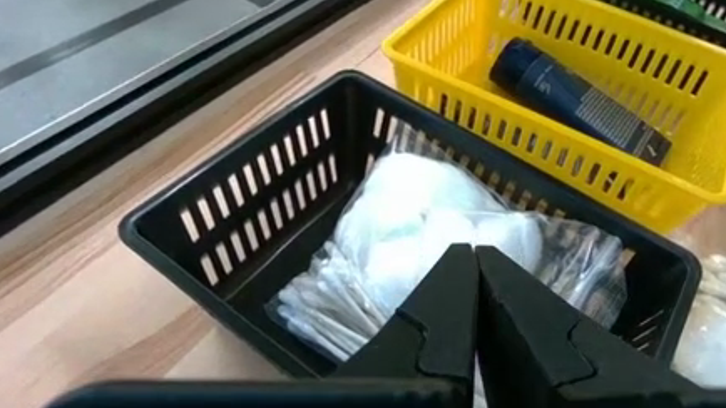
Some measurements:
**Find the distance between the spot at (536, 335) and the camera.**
0.068 m

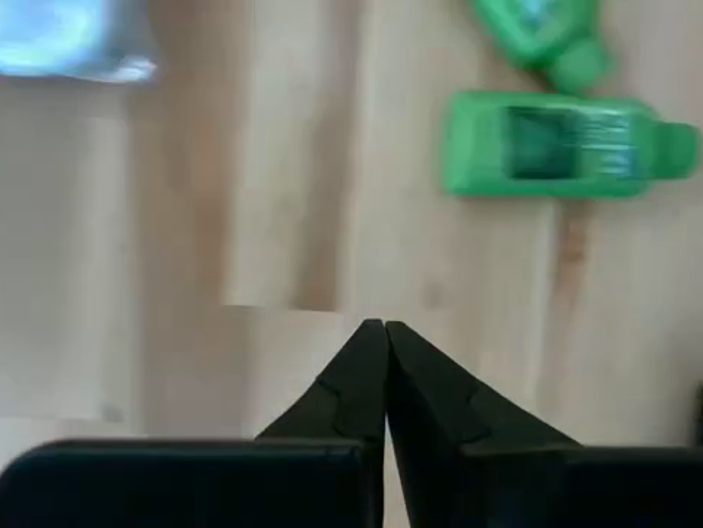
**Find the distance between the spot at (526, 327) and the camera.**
0.199 m

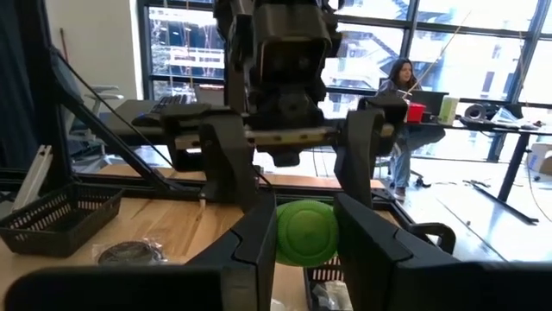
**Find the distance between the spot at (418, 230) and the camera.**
0.527 m

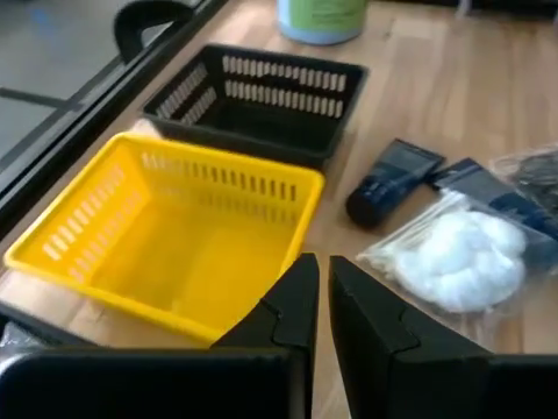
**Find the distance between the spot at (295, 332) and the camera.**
0.064 m

